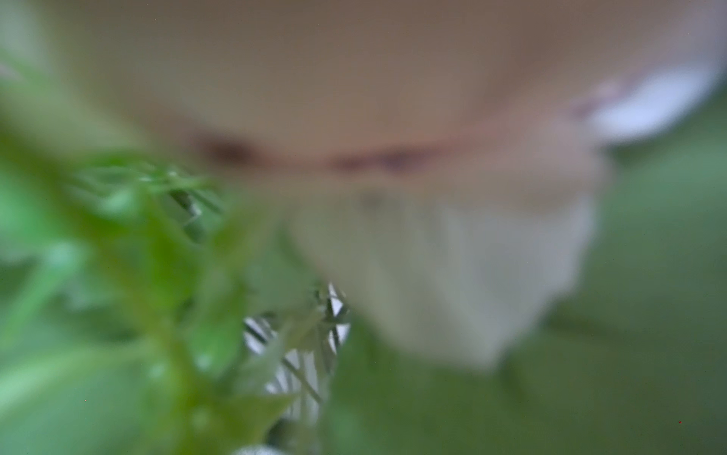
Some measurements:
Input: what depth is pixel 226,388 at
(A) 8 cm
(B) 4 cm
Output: A
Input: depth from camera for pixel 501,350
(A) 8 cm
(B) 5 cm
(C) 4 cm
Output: A
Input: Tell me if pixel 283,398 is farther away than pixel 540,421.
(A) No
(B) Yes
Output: B
